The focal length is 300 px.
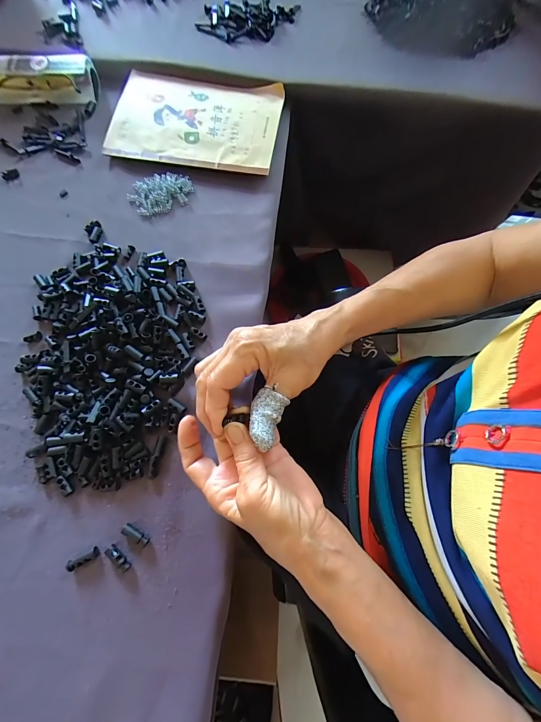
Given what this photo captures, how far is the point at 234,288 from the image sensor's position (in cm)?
33.0

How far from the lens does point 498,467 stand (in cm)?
19.7

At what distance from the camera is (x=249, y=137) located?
0.373 metres

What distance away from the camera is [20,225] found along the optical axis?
1.156 ft

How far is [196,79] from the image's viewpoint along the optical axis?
0.405 m

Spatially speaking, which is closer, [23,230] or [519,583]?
[519,583]

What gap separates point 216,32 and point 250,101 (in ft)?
0.440

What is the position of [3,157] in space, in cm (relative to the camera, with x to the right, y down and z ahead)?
(-33.8, -25.8, 37.8)

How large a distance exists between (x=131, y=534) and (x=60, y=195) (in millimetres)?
394

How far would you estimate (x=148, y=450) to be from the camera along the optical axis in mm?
277

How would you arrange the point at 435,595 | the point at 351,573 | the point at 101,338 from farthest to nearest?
the point at 101,338 > the point at 435,595 > the point at 351,573

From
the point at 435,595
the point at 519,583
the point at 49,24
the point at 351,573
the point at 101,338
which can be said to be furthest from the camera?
the point at 49,24

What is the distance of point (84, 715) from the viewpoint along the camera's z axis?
0.741ft

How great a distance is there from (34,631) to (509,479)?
14.69 inches

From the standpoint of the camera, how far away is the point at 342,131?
0.439 meters

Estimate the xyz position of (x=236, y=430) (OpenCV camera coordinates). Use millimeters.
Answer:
(-25, 51, 220)

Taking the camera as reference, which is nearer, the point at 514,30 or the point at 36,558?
the point at 36,558

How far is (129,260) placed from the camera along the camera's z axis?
1.099 feet

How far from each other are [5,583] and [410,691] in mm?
319

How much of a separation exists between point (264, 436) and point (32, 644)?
255mm

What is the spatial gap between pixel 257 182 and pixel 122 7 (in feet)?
1.257

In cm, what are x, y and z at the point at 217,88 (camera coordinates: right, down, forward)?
(-7.1, -36.8, 40.2)

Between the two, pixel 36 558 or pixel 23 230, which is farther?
pixel 23 230
